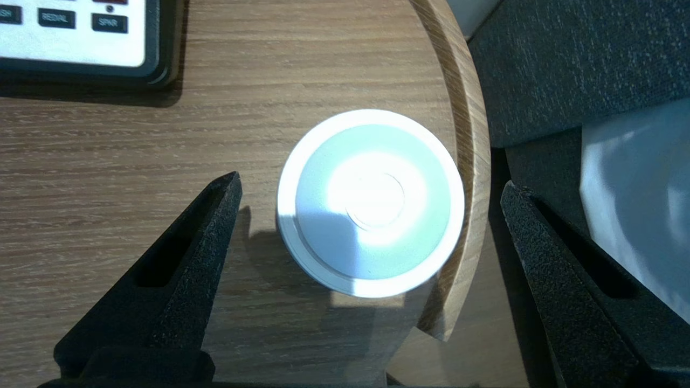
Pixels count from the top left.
<question>Q: distance between the surface at (1, 172) and the surface at (191, 191)? Reply in plain English.</question>
<answer>The distance of the surface at (1, 172) from the surface at (191, 191) is about 4.1 inches.</answer>
<question>Q: distance between the surface at (42, 331) and the surface at (115, 297)? Reply in plain English.</question>
<answer>The distance of the surface at (42, 331) from the surface at (115, 297) is about 6.7 inches.</answer>
<question>Q: distance between the surface at (170, 325) and the surface at (140, 299)? Reply in plain English.</question>
<answer>The distance of the surface at (170, 325) from the surface at (140, 299) is about 0.3 inches.</answer>
<question>The surface at (5, 286) is how far from the camera? Reply in plain English.</question>
<answer>In this image, the depth of the surface at (5, 286) is roughly 7.4 inches.</answer>
<question>closer to camera: the surface at (191, 191) or the surface at (170, 325)? Reply in plain English.</question>
<answer>Weighing the surface at (191, 191) against the surface at (170, 325) for camera distance, the nearer is the surface at (170, 325).</answer>
<question>is the surface at (1, 172) more distant from the lens than the surface at (140, 299)</question>
<answer>yes</answer>
<question>Please report the distance between the lens and the surface at (42, 331). Reply in plain English.</question>
<answer>The surface at (42, 331) sits 7.4 inches from the camera.</answer>
